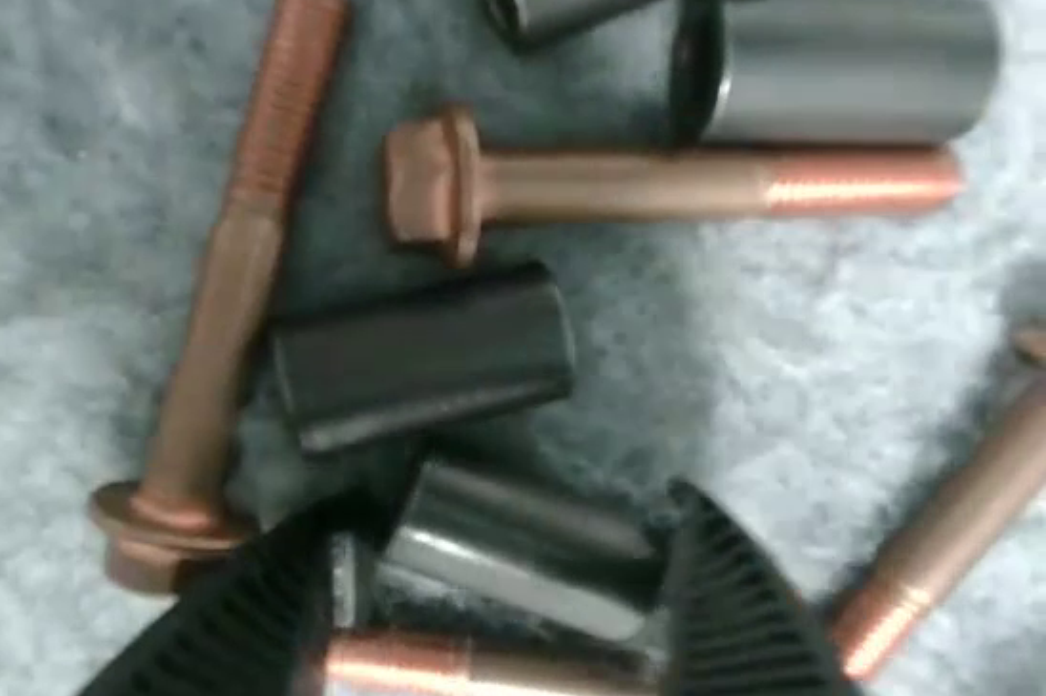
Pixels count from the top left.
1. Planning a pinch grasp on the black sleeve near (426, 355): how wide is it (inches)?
Around 0.6 inches.
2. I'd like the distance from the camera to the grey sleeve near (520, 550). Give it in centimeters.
Around 10.5 centimeters.
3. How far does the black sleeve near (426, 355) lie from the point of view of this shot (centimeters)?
Around 9.7 centimeters.
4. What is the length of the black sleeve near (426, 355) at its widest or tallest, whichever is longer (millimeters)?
Around 33 millimeters.
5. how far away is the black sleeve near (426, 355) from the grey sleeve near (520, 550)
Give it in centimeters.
Around 2.8 centimeters.
